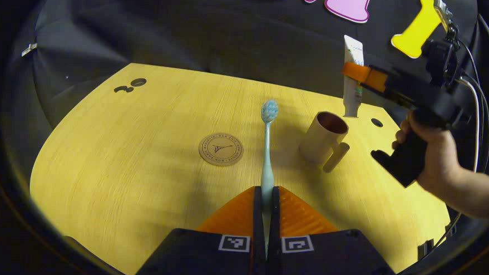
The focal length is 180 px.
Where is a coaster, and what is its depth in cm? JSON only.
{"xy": [221, 149], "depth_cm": 33.8}
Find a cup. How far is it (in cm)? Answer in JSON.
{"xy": [324, 137], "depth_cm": 32.2}
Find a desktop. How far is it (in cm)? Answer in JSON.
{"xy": [136, 157], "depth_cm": 25.6}
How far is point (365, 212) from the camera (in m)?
0.256
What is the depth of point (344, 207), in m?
0.267
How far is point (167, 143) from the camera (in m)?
0.310
